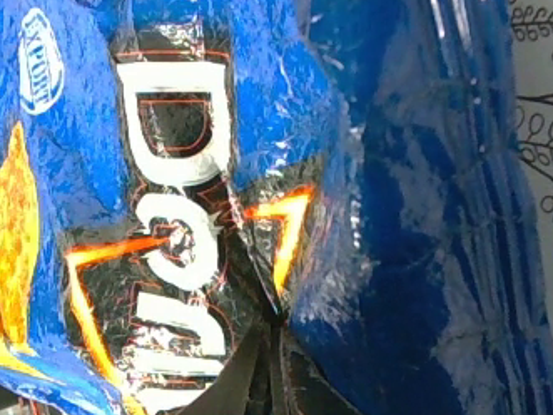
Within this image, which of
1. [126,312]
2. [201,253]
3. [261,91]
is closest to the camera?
[261,91]

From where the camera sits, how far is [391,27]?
9.2 cm

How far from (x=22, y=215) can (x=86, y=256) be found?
0.040m

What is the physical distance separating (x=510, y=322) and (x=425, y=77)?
0.037 m

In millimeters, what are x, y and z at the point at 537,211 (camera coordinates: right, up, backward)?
(37, -1, -92)

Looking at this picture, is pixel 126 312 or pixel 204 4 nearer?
pixel 204 4

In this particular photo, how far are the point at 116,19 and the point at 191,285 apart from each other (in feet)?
0.206

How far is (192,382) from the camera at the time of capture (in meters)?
0.155

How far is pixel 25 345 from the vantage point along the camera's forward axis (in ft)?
0.671

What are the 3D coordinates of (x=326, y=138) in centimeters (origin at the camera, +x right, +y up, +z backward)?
(0.8, 1.1, -10.9)

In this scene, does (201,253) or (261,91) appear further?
(201,253)

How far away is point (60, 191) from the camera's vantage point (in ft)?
0.604

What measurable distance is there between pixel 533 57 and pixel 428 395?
51mm

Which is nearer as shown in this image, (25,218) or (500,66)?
(500,66)

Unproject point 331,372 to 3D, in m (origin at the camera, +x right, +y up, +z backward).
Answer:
(0.009, -0.028, -0.109)

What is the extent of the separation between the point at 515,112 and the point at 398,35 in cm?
1.9

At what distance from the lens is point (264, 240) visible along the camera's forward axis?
13.3 cm

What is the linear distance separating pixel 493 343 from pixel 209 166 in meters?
0.071

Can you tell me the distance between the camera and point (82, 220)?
17.7 centimetres

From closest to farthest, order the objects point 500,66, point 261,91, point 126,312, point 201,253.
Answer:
point 500,66, point 261,91, point 201,253, point 126,312

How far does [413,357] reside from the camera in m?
0.099

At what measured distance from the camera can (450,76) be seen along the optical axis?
0.300ft

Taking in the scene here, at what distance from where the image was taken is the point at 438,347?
9.7 cm
